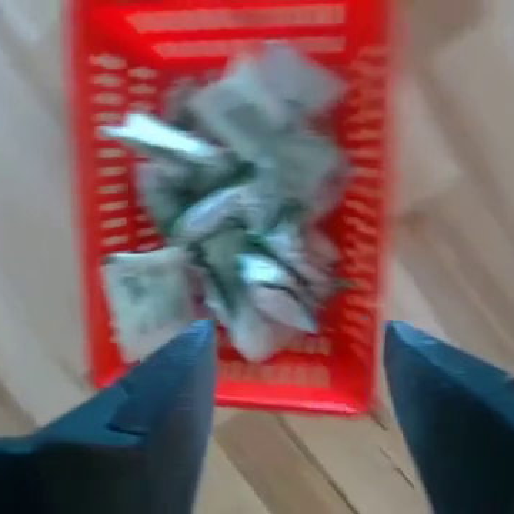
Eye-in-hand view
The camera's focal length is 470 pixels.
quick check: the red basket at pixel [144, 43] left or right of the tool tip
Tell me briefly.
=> Left, no doubt.
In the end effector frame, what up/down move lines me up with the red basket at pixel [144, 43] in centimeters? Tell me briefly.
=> Should be 7.2 centimetres up.
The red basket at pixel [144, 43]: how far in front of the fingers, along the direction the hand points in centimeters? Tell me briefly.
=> 10.9 centimetres from the fingertips.
